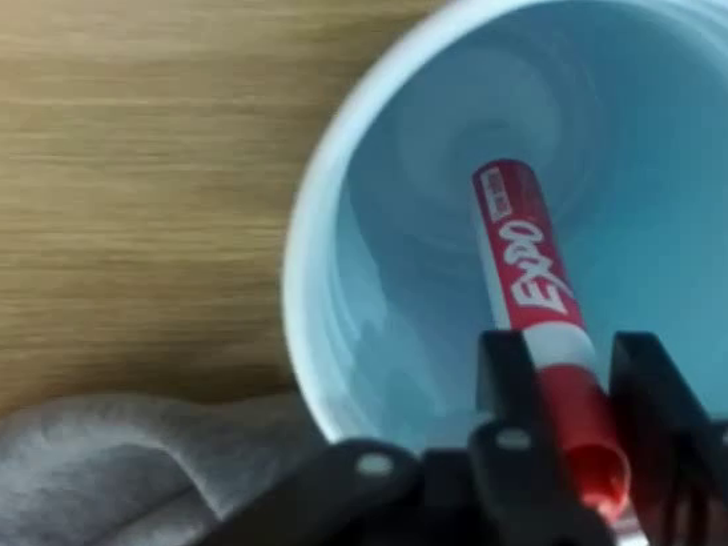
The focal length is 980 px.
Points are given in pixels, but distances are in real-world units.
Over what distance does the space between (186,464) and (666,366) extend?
0.093 m

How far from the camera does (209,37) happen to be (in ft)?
0.809

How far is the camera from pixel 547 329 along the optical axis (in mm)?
172

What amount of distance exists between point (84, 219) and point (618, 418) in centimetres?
15.6

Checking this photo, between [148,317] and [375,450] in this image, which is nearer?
[375,450]

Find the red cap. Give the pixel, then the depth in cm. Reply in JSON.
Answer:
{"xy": [575, 409], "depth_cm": 15.5}

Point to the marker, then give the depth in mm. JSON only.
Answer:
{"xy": [533, 263], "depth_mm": 188}

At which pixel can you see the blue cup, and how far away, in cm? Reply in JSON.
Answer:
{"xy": [715, 156], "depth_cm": 19.9}

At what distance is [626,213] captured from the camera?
0.759 ft

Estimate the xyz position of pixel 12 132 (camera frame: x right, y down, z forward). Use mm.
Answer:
(-89, -35, 251)

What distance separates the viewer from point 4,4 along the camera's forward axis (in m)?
0.240

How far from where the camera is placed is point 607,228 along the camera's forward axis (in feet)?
0.775

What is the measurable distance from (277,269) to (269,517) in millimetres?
162

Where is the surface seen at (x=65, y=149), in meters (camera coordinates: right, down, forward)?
(-0.076, -0.031, 0.253)

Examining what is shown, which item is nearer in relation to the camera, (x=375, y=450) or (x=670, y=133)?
(x=375, y=450)

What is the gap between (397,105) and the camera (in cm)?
24.2

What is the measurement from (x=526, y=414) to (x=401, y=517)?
0.089ft

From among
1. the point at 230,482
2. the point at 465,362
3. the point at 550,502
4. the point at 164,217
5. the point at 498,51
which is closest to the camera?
the point at 550,502

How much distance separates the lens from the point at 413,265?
239mm

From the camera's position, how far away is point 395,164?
0.805ft
